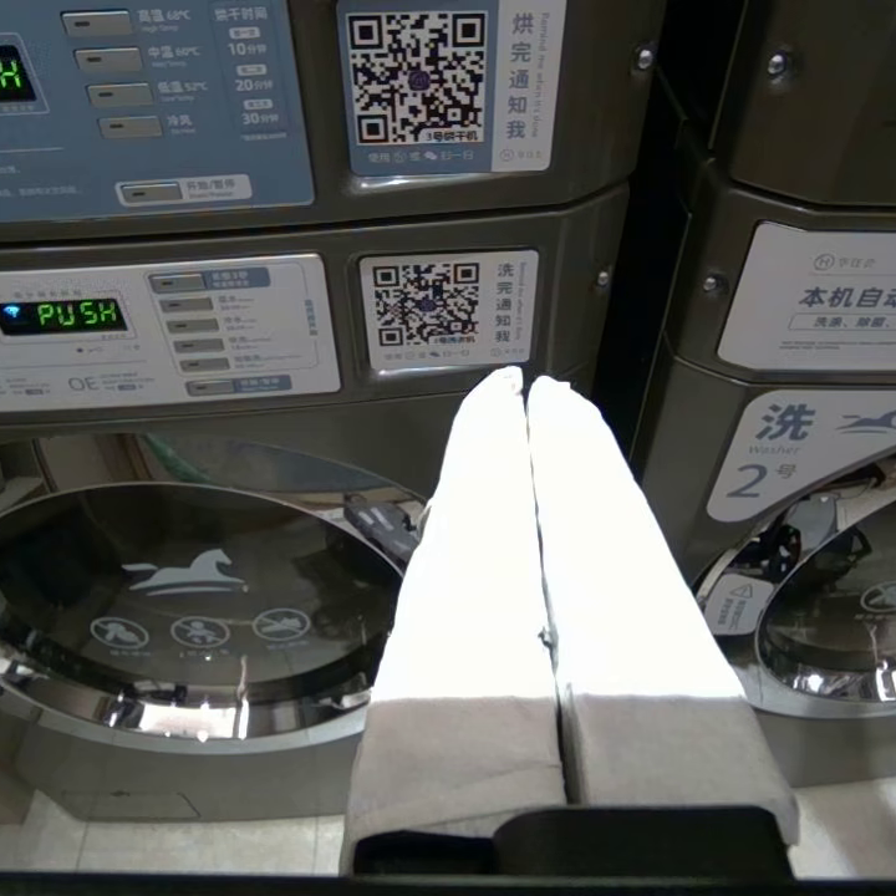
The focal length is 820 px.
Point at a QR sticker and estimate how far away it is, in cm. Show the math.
Location: (418, 51)
Edges: (350, 78), (485, 78)
Apparent size = 485 - 350 = 135 px
Actual size ≈ 6.2 cm
Distance = focal length · actual size / apparent size = 820 · 6.2 / 135 = 37.7 cm
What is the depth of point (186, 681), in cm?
82.2
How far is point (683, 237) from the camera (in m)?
0.504
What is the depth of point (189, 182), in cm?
39.3
